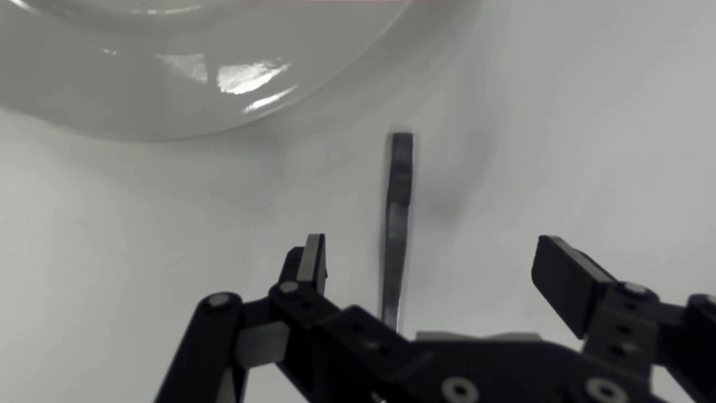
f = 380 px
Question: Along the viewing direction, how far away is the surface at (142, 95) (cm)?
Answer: Around 15.4 centimetres.

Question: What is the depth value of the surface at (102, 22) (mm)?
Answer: Around 155 millimetres.

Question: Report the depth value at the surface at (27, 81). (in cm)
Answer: Around 15.1 centimetres.

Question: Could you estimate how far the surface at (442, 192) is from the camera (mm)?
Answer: Around 183 millimetres.

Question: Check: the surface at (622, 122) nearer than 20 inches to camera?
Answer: Yes.

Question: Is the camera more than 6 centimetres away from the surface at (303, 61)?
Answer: Yes.

